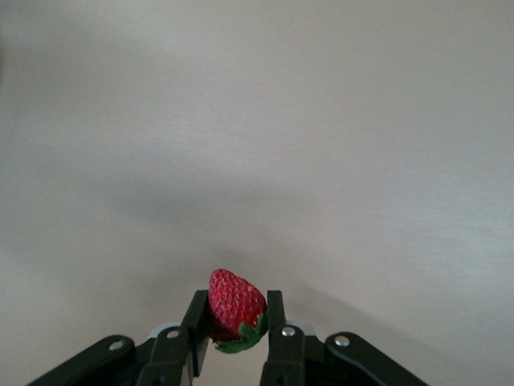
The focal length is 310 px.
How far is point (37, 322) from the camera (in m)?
0.267
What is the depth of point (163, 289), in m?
0.243
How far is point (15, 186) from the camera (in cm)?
28.6
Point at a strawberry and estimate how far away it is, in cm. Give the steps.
Position in the image: (238, 323)
Edges: (238, 277), (238, 351)
Size in pixels = 351 − 277 = 74 px
Actual size ≈ 3.2 cm
Distance from the camera = focal length × actual size ÷ size in pixels = 310 × 3.2 ÷ 74 = 13.4 cm
